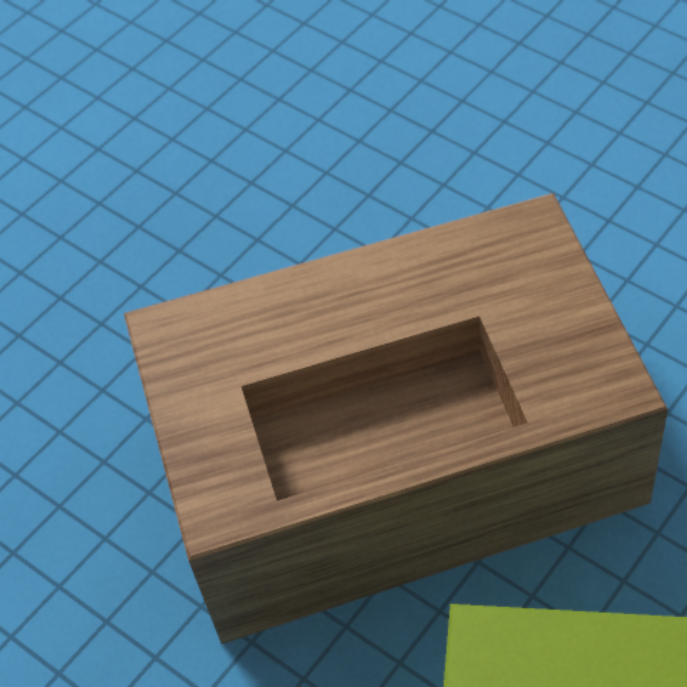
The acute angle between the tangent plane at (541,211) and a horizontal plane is 0 deg.
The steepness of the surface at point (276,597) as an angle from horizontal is 90 deg.
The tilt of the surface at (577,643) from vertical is 90 deg.
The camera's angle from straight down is 36 deg.
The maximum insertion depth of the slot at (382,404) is 1.2 centimetres.
